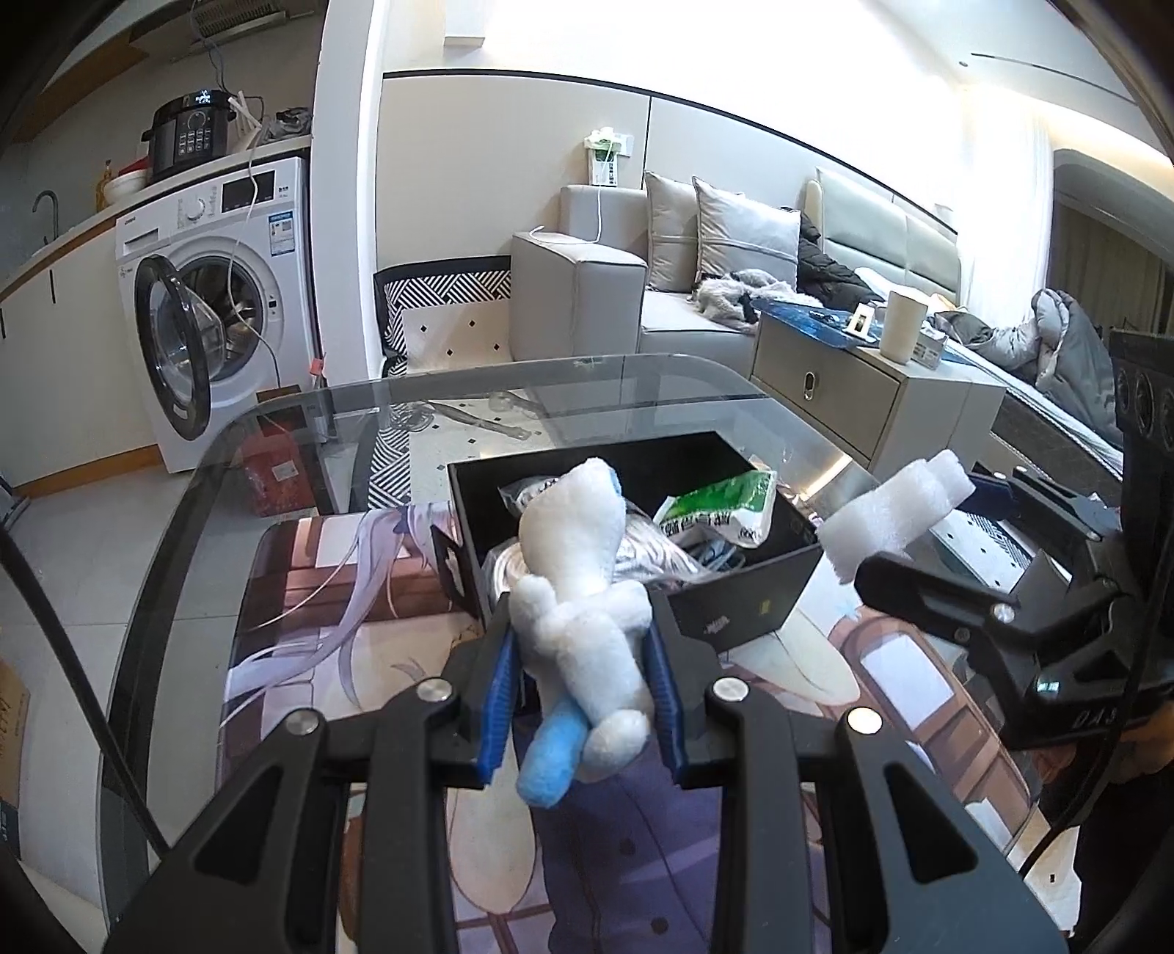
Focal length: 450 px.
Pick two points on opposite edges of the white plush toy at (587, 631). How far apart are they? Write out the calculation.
True size ≈ 3.0 cm
Edge pixels: (517, 635), (647, 628)
Apparent size = √((647 - 517)² + (635 - 628)²) = 130 px
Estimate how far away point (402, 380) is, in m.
0.517
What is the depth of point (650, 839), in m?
0.152
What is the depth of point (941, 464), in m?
0.144
